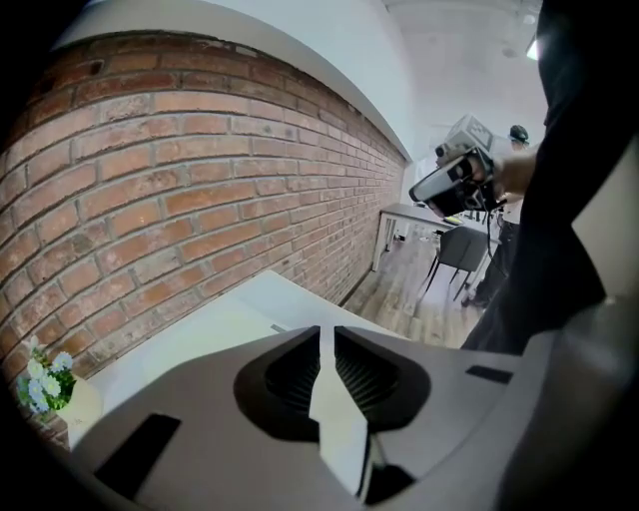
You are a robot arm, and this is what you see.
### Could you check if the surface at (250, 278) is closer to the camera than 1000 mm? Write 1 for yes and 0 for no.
1

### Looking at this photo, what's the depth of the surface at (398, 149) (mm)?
1366 mm

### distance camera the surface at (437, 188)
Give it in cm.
18.3 cm

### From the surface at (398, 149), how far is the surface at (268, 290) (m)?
1.887 m

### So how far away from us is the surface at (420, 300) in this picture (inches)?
53.3 in

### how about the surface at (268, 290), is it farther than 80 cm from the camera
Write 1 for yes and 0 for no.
0

